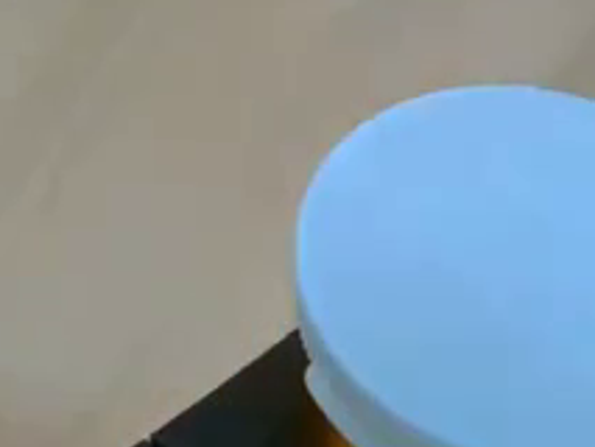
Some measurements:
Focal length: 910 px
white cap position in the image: (529, 317)
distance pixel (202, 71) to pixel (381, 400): 12.5 cm
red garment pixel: Not in the image
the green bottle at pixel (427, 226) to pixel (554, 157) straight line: No green bottle visible
